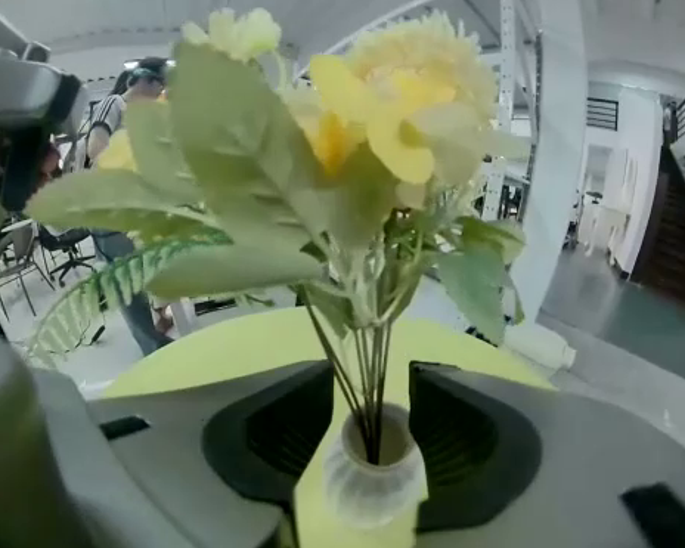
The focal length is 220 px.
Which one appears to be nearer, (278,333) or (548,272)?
(278,333)

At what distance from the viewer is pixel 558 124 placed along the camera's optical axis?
622 millimetres

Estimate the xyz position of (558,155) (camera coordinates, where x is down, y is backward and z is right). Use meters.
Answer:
(-0.544, -0.676, 1.015)

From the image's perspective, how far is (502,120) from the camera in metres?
0.537

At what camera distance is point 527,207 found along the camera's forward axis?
2.842 ft

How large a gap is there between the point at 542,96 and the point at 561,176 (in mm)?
429

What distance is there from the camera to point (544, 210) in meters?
0.813

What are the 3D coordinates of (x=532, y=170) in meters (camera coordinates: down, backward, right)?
(-0.510, -0.815, 0.952)

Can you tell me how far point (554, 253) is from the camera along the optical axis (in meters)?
0.833

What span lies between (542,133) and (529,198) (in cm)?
34.0

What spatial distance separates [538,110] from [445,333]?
4.094ft

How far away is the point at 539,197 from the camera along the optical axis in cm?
81.0

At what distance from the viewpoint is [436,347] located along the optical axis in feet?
1.190

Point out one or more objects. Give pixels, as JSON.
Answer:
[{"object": "vase", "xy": [372, 476]}]

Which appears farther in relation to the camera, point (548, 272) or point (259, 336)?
point (548, 272)

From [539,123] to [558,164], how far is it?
238 millimetres

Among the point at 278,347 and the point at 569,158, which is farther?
the point at 569,158

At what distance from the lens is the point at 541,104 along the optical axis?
65.5 cm
